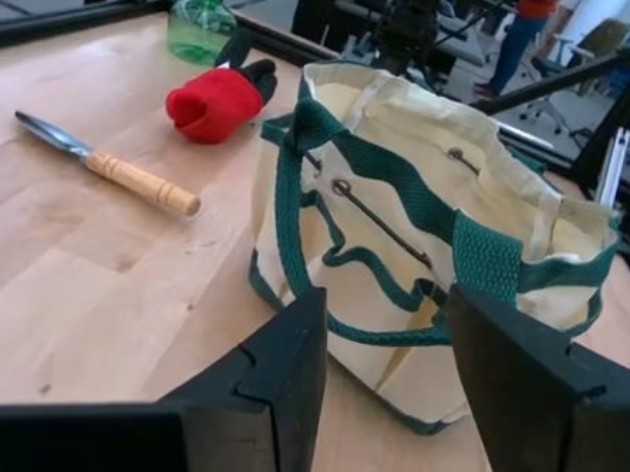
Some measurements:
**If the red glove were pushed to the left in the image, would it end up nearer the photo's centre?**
no

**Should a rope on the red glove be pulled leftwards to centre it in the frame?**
no

